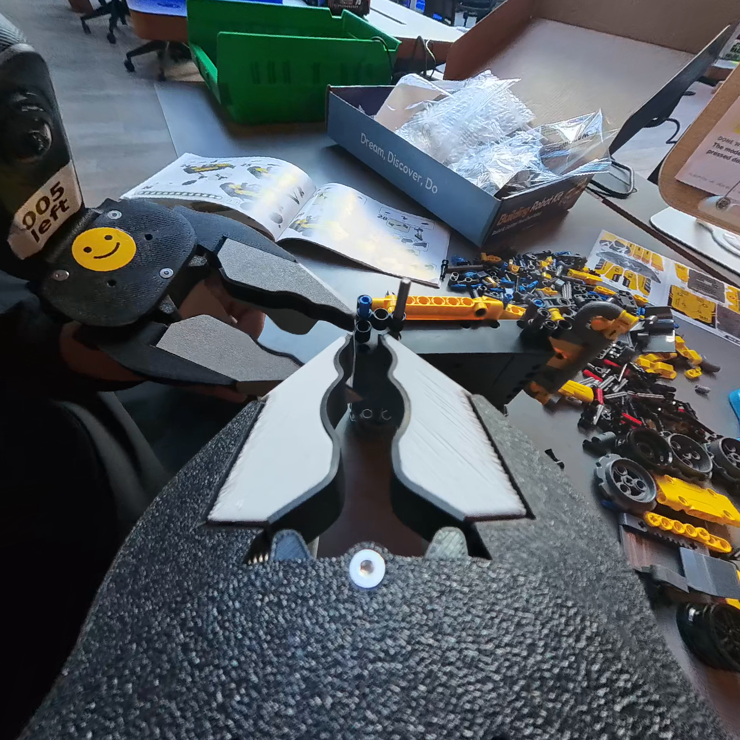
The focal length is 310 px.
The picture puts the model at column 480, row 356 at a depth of 0.16 metres.
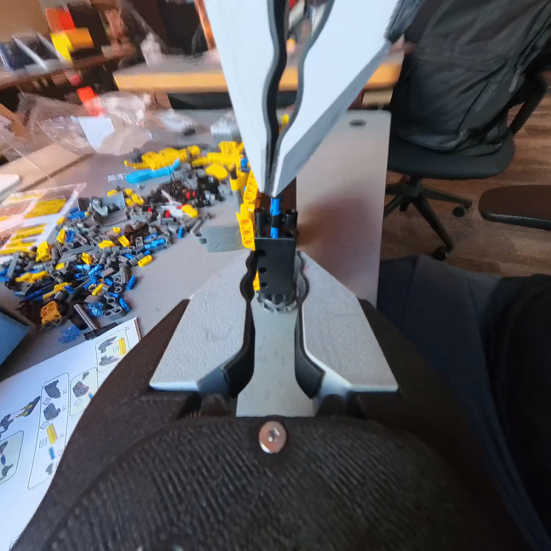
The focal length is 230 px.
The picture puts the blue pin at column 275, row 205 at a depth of 0.12 metres.
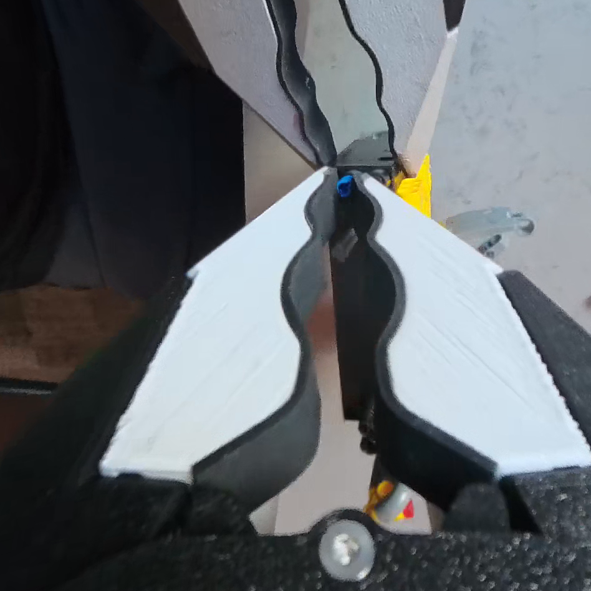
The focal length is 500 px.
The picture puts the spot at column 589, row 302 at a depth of 0.29 metres.
